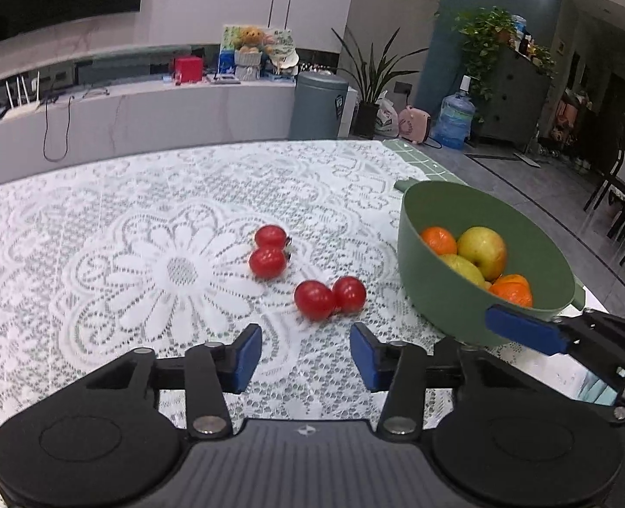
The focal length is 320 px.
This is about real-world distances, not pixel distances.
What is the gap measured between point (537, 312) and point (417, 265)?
0.351 feet

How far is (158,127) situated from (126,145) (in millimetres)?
180

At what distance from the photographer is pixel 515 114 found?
8.036 ft

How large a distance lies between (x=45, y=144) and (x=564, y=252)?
8.694 feet

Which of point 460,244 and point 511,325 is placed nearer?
point 511,325

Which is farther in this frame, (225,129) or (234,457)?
(225,129)

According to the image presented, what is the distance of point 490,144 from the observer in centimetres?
270.2

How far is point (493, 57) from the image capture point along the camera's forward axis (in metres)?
1.954

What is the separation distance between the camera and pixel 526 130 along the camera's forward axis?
2.688 meters

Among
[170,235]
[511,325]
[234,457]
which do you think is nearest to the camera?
[234,457]

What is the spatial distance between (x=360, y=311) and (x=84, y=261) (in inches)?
10.82

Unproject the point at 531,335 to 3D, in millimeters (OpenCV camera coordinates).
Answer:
(123, 46, 148)

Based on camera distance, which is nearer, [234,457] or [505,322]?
[234,457]

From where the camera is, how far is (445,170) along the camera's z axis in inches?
24.22

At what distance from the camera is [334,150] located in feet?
1.891

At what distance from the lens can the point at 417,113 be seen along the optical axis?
198.2cm

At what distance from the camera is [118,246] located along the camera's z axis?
292mm

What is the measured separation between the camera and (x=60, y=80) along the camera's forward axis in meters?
1.067

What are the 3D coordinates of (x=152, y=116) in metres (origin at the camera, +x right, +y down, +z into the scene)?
(-0.739, -0.640, 1.270)

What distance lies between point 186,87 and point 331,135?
75.0 cm

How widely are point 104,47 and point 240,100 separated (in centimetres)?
80.3

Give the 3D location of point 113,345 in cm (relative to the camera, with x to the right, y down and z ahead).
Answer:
(-15.3, 7.1, 20.9)

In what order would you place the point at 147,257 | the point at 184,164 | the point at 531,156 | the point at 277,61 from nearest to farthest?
the point at 147,257 < the point at 184,164 < the point at 277,61 < the point at 531,156
